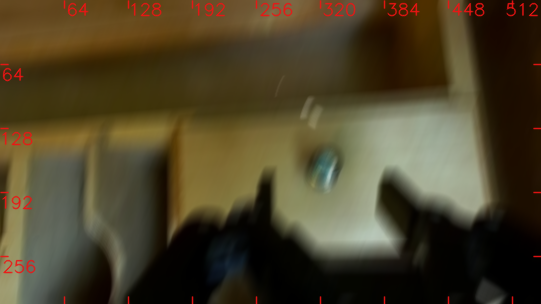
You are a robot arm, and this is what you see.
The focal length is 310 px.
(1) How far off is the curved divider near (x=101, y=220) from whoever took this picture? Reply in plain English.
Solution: Its depth is about 24 cm.
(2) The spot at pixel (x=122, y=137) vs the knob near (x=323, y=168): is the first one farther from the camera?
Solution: Yes
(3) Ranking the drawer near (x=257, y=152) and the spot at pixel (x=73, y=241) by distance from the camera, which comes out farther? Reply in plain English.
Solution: It would be the spot at pixel (x=73, y=241).
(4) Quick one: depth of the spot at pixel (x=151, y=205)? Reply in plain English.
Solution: The camera is 31 cm from the spot at pixel (x=151, y=205).
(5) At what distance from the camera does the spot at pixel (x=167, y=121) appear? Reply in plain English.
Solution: About 25 cm from the camera.
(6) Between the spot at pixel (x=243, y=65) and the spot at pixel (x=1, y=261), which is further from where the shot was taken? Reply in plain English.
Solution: The spot at pixel (x=243, y=65), by depth.
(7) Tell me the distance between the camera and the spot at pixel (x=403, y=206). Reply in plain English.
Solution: Somewhere near 14 cm.
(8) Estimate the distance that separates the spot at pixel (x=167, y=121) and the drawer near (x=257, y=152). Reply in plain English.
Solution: Somewhere around 8 cm.
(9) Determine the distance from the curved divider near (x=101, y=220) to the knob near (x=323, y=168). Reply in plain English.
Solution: Somewhere around 18 cm.
